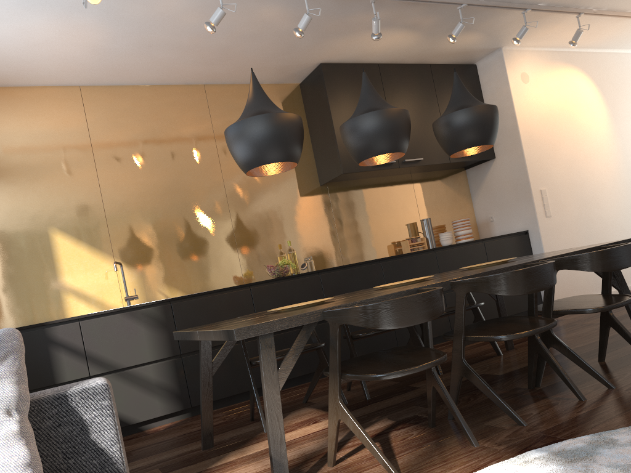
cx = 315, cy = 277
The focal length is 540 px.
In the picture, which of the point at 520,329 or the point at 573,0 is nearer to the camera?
the point at 520,329

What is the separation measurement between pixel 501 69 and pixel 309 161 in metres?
2.25

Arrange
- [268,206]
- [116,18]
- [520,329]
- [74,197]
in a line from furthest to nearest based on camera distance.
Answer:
[268,206]
[74,197]
[116,18]
[520,329]

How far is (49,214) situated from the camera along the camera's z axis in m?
4.34

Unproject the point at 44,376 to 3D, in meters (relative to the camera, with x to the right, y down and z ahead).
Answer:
(-1.78, 0.65, 3.59)

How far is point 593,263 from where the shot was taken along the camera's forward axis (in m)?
2.65

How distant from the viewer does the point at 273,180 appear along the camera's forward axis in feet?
17.2

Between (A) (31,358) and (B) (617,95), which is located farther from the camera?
(B) (617,95)

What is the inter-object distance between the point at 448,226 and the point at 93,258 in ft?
12.3

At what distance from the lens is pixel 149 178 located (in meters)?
4.72

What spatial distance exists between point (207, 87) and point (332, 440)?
12.5 ft

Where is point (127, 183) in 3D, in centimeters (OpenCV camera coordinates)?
(-160, -80, 464)

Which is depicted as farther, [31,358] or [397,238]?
[397,238]

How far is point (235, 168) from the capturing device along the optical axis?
200 inches

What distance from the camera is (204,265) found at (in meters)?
4.86

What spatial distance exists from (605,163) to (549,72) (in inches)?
48.0

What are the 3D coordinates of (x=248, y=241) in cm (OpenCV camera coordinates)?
(-62, -33, 507)

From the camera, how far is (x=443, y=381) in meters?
3.51

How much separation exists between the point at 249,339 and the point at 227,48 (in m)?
2.35

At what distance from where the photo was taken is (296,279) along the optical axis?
4.48 m

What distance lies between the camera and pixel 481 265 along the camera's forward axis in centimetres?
331

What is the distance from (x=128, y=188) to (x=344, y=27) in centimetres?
224

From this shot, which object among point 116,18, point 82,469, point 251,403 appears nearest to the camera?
point 82,469
